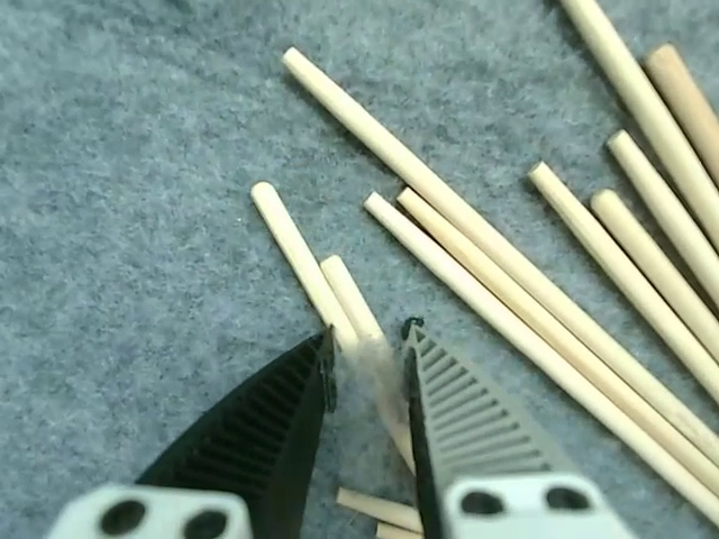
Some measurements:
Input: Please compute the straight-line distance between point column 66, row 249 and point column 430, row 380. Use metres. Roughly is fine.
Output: 0.09 metres
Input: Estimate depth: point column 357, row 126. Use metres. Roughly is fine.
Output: 0.11 metres
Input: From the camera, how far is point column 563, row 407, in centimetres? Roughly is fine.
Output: 13 centimetres
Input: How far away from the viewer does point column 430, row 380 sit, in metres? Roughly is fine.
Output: 0.10 metres
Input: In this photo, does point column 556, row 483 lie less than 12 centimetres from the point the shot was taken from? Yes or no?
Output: yes
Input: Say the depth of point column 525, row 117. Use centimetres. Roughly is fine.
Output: 11 centimetres
